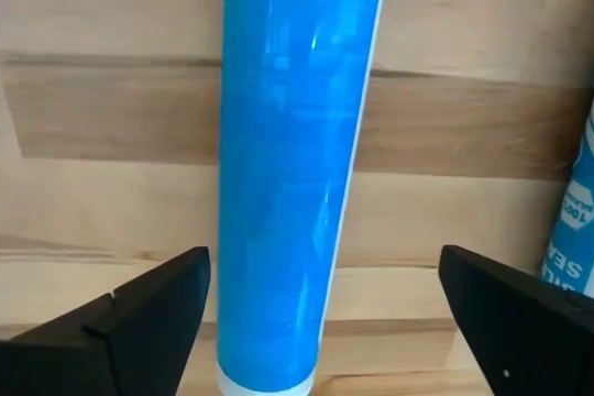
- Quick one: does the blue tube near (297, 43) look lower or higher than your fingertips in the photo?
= higher
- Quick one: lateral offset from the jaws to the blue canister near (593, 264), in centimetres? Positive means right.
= 11.6
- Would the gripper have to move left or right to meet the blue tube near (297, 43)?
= left
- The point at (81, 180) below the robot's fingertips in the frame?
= no
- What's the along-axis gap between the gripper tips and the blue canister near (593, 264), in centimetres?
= 3.6
